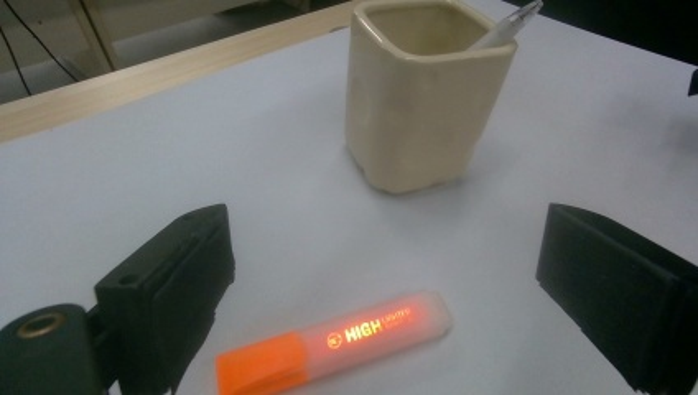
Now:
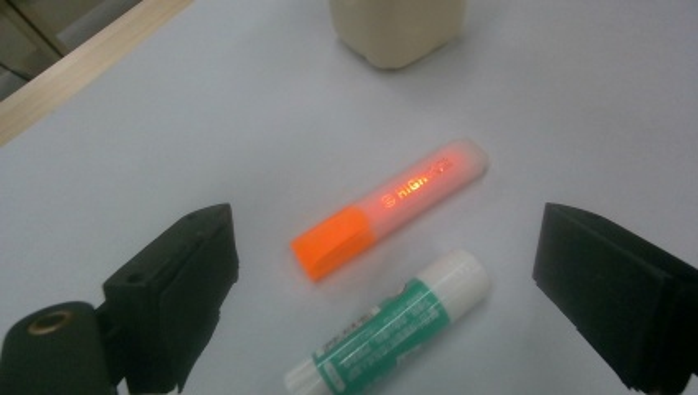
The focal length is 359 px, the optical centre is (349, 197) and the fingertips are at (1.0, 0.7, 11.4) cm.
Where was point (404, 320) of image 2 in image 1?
out of view
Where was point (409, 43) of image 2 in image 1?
[408, 175]
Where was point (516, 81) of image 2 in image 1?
[503, 240]
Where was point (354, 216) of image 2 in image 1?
[293, 347]
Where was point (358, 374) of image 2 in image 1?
out of view
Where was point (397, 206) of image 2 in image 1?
[342, 349]
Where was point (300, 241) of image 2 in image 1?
[227, 358]
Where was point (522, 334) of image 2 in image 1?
out of view
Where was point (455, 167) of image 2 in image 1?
[414, 321]
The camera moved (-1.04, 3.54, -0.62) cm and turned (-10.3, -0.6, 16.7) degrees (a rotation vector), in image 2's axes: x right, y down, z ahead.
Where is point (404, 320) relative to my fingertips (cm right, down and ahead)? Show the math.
Match in image 1: out of view, so can't triangulate
Depth by eye ≈ 14.9 cm
Right of the camera = (x - centre x) × depth / focal length = (404 - 349) × 14.9 / 359 = 2.3 cm
Down from the camera = (y - centre y) × depth / focal length = (320 - 197) × 14.9 / 359 = 5.1 cm
From the fingertips = (right, down, depth) - fingertips = (2.3, 5.1, 14.9) - (1.0, 0.7, 11.4) = (1.3, 4.4, 3.5) cm
Between the fingers? no
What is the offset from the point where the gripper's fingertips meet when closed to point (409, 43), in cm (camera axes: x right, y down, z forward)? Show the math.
Match in image 1: (408, 175)
Lens distortion: small
Without the rotation = (408, 175) rotated by (10.3, 0.6, -16.7) degrees = (395, 92)
Disparity in y = 92 - 43 = 49 px
Pixels from centre = 92 - 197 = -105 px
Depth = (focal length × move down - pixels from centre × move ahead) / disparity = (359 × 3.54 - (-105) × (-0.62)) / 49 = (1270.86 - 65.1) / 49 = 1205.76 / 49 = 24.6 cm
Right of the camera = (x - centre x) × depth / focal length = (409 - 349) × 24.6 / 359 = 4.1 cm
Down from the camera = (y - centre y) × depth / focal length = (43 - 197) × 24.6 / 359 = -10.6 cm
From the fingertips = (right, down, depth) - fingertips = (4.1, -10.6, 24.6) - (1.0, 0.7, 11.4) = (3.1, -11.3, 13.2) cm
Between the fingers? no
